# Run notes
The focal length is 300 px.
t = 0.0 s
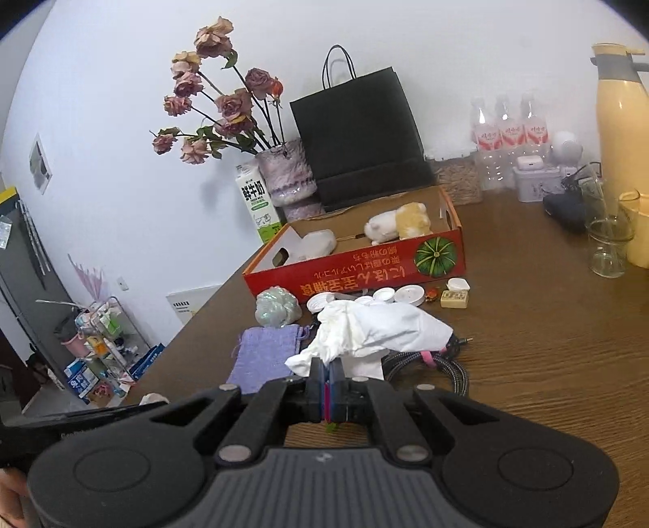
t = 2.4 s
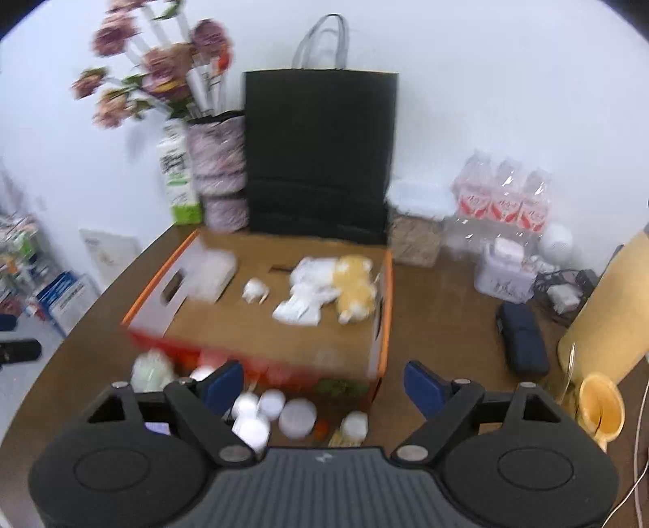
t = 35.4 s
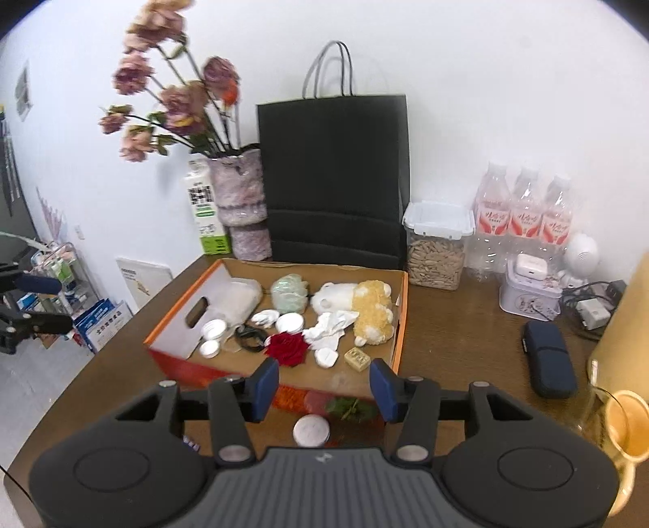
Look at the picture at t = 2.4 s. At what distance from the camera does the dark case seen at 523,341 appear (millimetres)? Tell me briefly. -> 368 millimeters from the camera.
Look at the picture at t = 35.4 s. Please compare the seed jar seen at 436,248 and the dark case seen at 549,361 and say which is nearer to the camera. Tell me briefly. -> It looks like the dark case is nearer.
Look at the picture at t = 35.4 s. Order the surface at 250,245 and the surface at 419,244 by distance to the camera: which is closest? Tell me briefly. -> Should be the surface at 419,244.
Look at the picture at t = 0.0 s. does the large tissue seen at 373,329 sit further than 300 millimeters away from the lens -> No
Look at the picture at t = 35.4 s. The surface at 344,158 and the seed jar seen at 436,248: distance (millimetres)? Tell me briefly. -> I get 203 millimeters.
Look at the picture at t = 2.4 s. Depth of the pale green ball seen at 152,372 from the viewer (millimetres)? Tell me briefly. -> The pale green ball seen at 152,372 sits about 303 millimeters away.
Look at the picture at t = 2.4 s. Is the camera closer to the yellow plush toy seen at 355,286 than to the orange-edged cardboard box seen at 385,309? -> No
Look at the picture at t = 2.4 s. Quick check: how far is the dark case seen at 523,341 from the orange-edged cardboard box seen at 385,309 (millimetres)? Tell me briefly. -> Estimated: 223 millimeters.
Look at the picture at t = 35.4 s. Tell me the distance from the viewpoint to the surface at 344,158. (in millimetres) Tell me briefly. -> Close to 428 millimeters.
